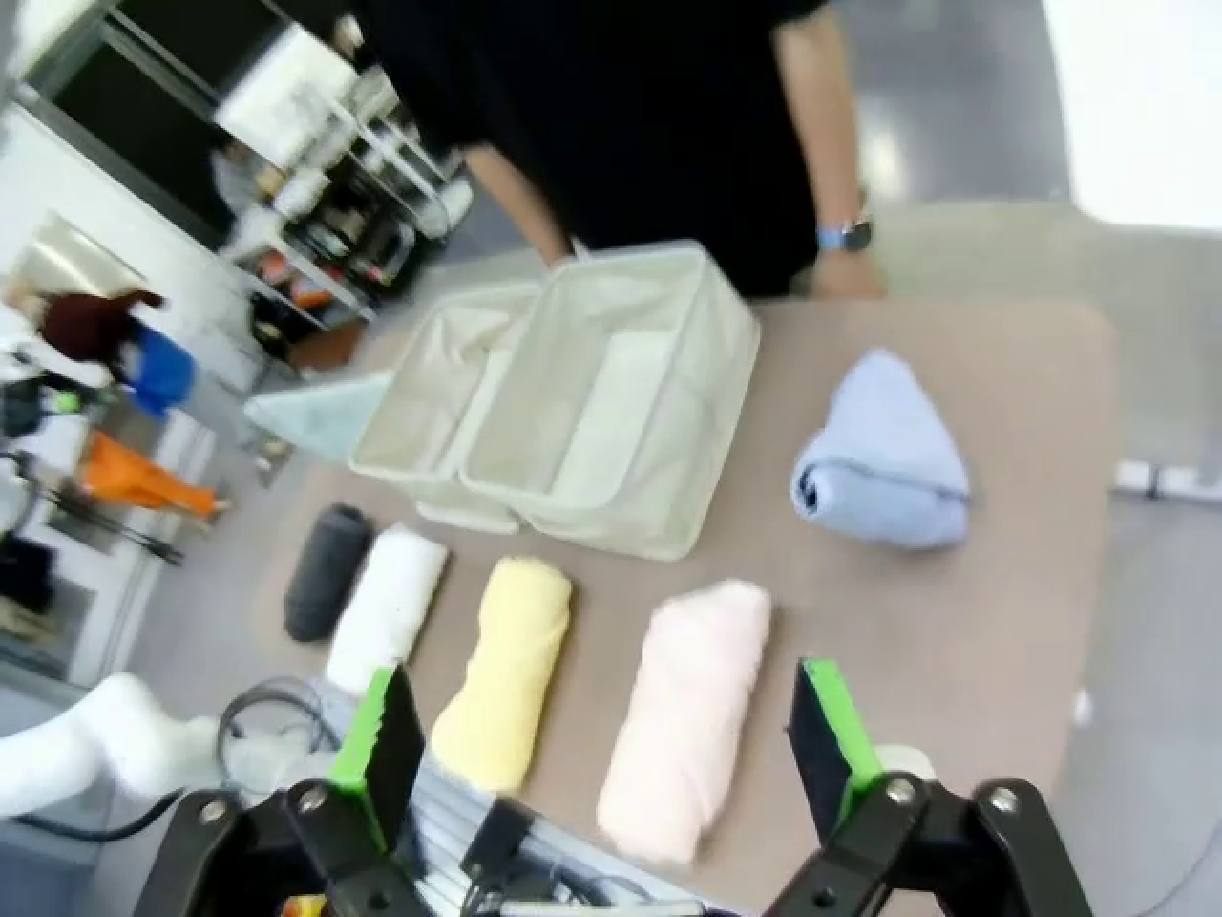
Before the grasp: does the pale pink terry towel seen at 676,746 fit within a 20 cm grip aperture?
Yep.
How far into the scene is the pale pink terry towel seen at 676,746, counting from the camera, in cm? Number only.
51
What would you say the width of the yellow towel seen at 485,730 is, in cm? Number only.
8
